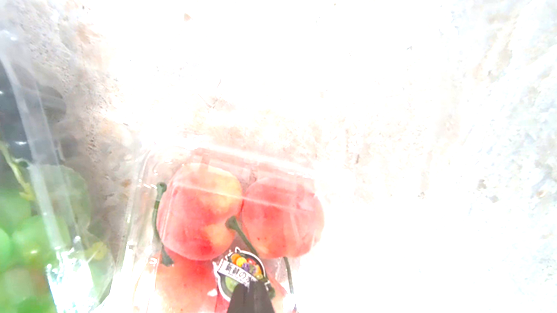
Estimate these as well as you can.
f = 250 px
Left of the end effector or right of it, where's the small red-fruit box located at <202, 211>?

left

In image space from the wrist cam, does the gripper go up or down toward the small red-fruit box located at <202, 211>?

up

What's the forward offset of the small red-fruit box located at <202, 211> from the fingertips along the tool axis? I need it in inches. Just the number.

1.2

